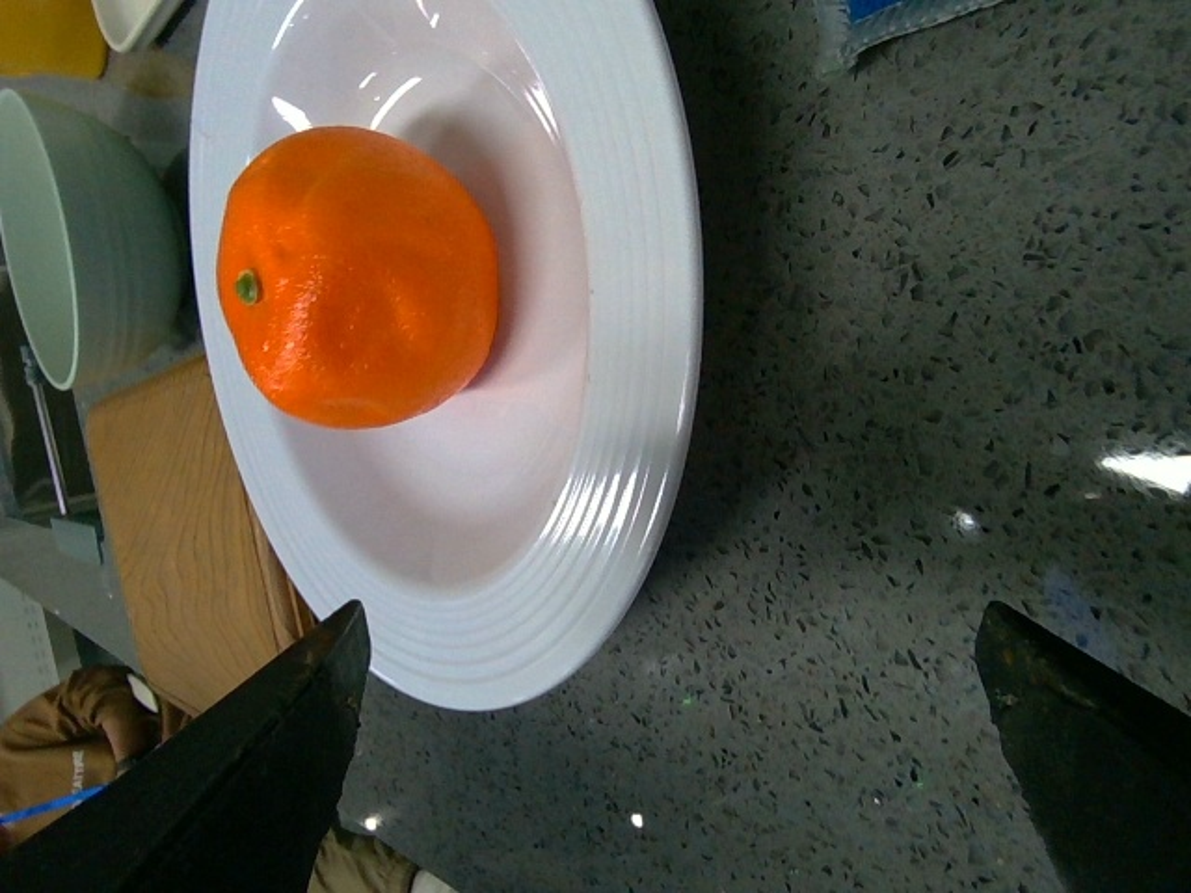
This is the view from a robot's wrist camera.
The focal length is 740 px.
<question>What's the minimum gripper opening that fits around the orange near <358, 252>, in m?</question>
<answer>0.067 m.</answer>
